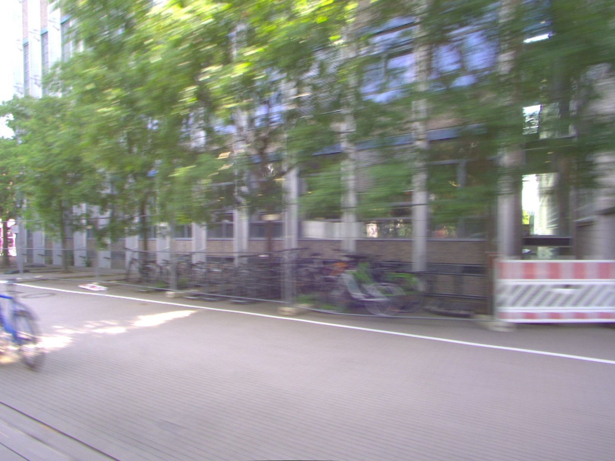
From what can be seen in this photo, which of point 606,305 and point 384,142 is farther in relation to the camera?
point 606,305

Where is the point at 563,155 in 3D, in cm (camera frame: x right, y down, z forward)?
(529, -148, 809)

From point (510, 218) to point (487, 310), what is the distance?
5849mm

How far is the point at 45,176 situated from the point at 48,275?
16.6 feet

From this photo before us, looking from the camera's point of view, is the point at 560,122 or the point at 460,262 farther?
the point at 460,262

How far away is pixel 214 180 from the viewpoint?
6.22 m

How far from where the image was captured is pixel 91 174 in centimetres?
951

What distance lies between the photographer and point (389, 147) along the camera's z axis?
5159 millimetres

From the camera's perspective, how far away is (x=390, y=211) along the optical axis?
4583 mm

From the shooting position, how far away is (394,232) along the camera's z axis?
14385 mm

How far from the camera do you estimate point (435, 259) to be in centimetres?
1355

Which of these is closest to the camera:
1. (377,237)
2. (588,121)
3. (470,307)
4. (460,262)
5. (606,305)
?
(588,121)

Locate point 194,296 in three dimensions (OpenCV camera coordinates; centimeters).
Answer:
(-275, 154, 905)

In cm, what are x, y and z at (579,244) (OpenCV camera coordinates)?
(1073, 55, 1539)

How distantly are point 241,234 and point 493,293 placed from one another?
1204 cm

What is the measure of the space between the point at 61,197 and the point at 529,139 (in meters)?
11.1

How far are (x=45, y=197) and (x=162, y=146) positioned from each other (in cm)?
521

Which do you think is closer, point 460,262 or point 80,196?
point 80,196

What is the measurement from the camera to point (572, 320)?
19.7ft

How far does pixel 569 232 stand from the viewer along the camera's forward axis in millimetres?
16809

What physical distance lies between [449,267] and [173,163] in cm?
973

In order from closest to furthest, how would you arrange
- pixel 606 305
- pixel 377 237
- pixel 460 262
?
pixel 606 305, pixel 460 262, pixel 377 237

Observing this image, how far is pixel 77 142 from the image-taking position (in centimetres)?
643
